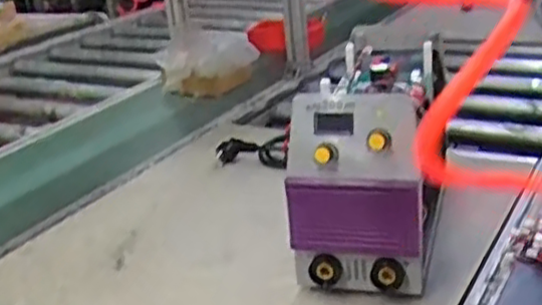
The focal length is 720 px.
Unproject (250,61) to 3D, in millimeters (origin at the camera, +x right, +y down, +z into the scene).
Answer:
(-47, -207, 1652)

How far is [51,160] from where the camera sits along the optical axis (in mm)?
1328

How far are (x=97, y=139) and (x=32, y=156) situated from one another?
127 millimetres

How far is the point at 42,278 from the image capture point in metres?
0.906

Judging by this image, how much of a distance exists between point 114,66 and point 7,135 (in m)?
0.578

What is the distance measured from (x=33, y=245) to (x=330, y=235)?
0.422 m

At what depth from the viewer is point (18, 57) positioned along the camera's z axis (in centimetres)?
208.1

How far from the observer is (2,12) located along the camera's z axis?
2.408 meters

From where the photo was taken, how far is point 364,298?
2.725 ft

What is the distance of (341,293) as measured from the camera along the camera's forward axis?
0.842 meters

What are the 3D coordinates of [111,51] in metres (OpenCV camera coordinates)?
(-0.458, -0.290, 2.089)

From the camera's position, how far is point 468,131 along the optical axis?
1329mm

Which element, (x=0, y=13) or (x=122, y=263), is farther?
(x=0, y=13)

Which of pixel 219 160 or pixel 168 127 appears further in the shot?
pixel 168 127

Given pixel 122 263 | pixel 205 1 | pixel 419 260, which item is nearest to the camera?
pixel 419 260

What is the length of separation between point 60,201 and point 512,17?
110.9 centimetres

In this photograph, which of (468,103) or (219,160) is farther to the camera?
(468,103)

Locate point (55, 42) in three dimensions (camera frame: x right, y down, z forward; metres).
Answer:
(-0.649, -0.331, 2.189)

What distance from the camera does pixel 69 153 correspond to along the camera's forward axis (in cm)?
134.8

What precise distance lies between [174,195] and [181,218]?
0.214 feet

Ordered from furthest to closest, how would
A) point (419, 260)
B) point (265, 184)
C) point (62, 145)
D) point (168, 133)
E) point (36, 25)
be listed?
point (36, 25) > point (168, 133) > point (62, 145) > point (265, 184) > point (419, 260)

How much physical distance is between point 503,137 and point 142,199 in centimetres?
66.1

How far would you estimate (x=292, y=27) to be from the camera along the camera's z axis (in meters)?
1.619
